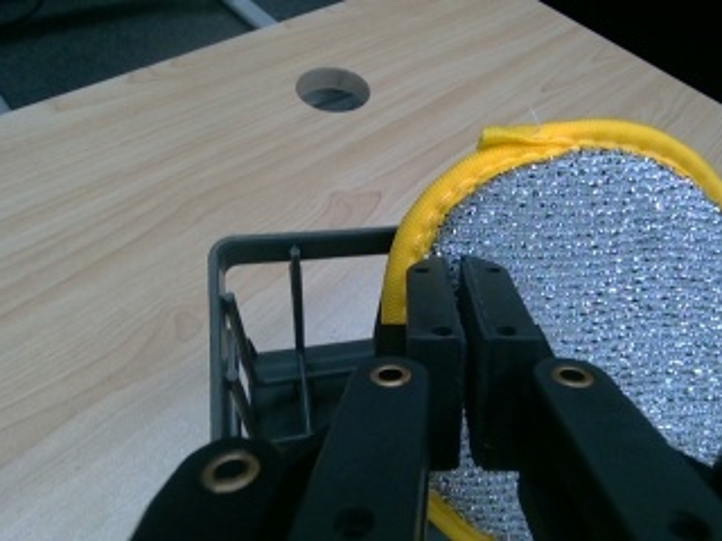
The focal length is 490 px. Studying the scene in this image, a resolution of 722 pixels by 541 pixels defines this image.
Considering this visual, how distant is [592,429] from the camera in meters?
0.058

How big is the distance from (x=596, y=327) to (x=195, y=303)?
18.2 cm

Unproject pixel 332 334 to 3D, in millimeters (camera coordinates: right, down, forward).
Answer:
(-12, 30, 229)

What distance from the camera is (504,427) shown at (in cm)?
7.8

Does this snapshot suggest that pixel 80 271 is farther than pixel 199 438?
Yes

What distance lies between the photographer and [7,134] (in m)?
0.285

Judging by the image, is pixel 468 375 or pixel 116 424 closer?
pixel 468 375

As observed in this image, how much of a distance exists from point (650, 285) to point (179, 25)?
1689 millimetres

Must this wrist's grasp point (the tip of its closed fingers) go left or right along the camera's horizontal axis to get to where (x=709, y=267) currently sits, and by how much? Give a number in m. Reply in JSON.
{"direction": "right", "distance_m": 0.058}

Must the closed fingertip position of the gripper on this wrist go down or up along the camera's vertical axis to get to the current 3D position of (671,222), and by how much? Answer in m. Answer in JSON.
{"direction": "up", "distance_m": 0.018}

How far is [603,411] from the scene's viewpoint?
60 mm

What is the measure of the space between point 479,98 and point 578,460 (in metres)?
0.331

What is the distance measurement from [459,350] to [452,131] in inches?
10.61

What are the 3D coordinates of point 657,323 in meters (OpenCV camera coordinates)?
(0.066, 0.012, 0.104)

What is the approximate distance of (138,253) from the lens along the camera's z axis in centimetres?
24.6

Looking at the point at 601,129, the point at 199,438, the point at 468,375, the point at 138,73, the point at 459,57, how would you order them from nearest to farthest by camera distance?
the point at 468,375 < the point at 601,129 < the point at 199,438 < the point at 138,73 < the point at 459,57

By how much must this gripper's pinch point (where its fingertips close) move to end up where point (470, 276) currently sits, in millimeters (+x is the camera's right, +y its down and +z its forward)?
(2, -6, -18)

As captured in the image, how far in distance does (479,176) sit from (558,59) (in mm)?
347

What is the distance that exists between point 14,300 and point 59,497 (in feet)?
0.302

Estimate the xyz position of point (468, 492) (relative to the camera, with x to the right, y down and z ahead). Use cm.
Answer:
(2.2, 4.6, 9.9)

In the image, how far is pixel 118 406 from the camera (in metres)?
0.203

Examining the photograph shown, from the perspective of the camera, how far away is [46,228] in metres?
0.250

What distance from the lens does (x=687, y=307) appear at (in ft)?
0.339

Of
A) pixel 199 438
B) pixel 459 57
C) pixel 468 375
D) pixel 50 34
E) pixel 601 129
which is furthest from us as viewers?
pixel 50 34

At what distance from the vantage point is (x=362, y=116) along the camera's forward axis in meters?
0.321

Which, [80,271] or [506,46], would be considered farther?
[506,46]

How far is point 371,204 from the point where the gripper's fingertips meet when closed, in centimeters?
17.2
